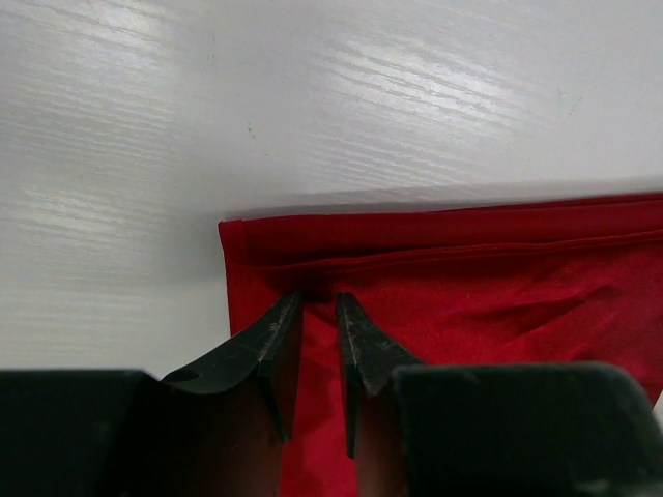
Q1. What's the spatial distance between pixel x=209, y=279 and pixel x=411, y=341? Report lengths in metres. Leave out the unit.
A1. 0.096

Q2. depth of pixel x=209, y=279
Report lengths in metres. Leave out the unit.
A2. 0.158

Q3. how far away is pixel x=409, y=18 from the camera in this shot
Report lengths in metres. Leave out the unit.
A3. 0.133

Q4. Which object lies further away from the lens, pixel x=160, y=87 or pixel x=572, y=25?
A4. pixel x=572, y=25

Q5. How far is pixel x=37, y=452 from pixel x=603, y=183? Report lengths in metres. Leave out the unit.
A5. 0.212

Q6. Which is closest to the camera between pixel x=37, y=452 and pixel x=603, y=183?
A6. pixel x=37, y=452

